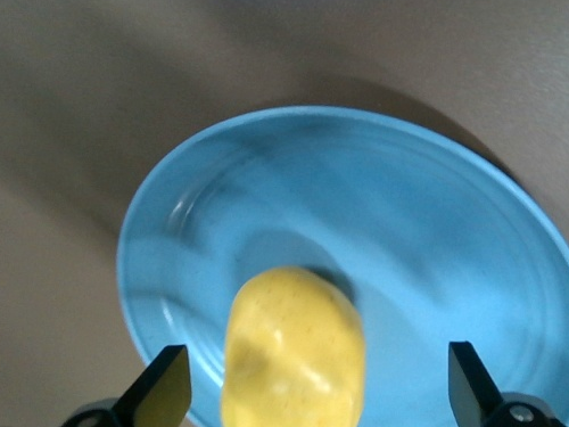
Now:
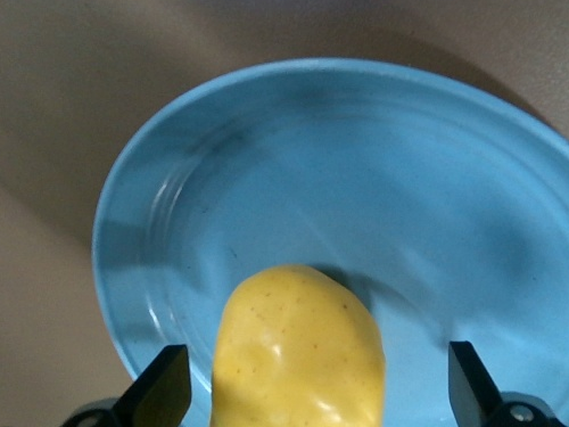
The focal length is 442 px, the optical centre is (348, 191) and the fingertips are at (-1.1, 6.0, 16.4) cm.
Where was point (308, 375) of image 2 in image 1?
[303, 354]
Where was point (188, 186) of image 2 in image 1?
[198, 203]
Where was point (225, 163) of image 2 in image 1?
[229, 184]
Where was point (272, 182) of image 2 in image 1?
[269, 199]
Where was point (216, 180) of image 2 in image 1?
[222, 198]
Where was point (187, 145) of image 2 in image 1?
[198, 170]
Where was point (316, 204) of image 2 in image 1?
[306, 216]
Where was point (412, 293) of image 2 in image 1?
[386, 286]
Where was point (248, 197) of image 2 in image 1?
[249, 211]
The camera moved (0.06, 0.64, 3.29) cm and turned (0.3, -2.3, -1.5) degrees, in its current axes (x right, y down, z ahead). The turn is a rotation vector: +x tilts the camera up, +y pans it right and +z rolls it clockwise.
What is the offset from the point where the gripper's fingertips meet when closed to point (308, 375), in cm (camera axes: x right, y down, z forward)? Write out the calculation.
Match in image 1: (303, 354)
Lens distortion: small
Without the rotation = (303, 354) rotated by (-0.3, 2.3, 1.5) degrees = (317, 355)
Parallax in y = 355 - 375 = -20 px
Pixels from centre = 355 - 191 = 164 px
Depth = (focal length × move down - pixels from centre × move ahead) / parallax = (442 × 0.64 - 164 × 3.29) / (-20) = (282.88 - 539.56) / (-20) = -256.68 / (-20) = 12.8 cm
Right of the camera = (x - centre x) × depth / focal length = (308 - 348) × 12.8 / 442 = -1.2 cm
Down from the camera = (y - centre y) × depth / focal length = (375 - 191) × 12.8 / 442 = 5.3 cm
Offset = (right, down, depth) - fingertips = (-1.2, 5.3, 12.8) - (-1.1, 6.0, 16.4) = (-0.1, -0.7, -3.6) cm
Between the fingers? maybe
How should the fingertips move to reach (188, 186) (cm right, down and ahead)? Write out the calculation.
Match in image 1: (198, 203)
Lens distortion: small
Without the rotation = (198, 203) rotated by (-0.3, 2.3, 1.5) degrees = (217, 201)
Parallax in x = 217 - 188 = 29 px
Pixels from centre = 217 - 348 = -131 px
Depth = (focal length × move right - pixels from centre × move ahead) / parallax = (442 × 0.06 - (-131) × 3.29) / 29 = (26.52 - (-430.99)) / 29 = 457.51 / 29 = 15.8 cm
Right of the camera = (x - centre x) × depth / focal length = (188 - 348) × 15.8 / 442 = -5.7 cm
Down from the camera = (y - centre y) × depth / focal length = (186 - 191) × 15.8 / 442 = -0.2 cm
Offset = (right, down, depth) - fingertips = (-5.7, -0.2, 15.8) - (-1.1, 6.0, 16.4) = (-4.6, -6.2, -0.6) cm
Between the fingers? no
